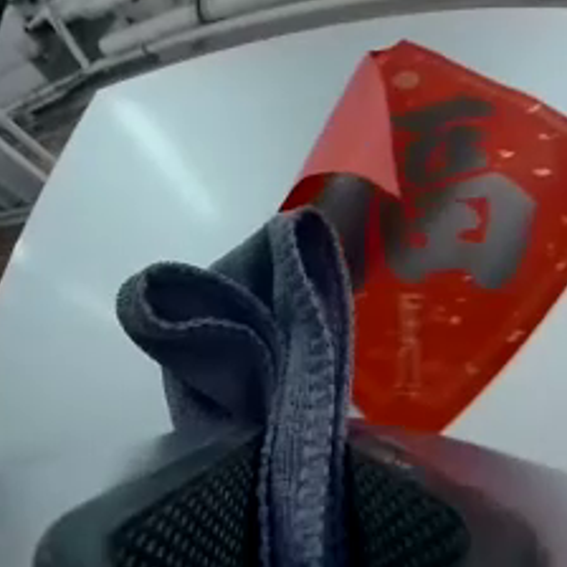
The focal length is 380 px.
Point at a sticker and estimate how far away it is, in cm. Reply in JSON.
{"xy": [482, 236], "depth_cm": 13.0}
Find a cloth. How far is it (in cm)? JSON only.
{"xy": [282, 388], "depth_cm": 9.4}
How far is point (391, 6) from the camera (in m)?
1.164
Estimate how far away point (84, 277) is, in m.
0.191
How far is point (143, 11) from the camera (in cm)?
127.0
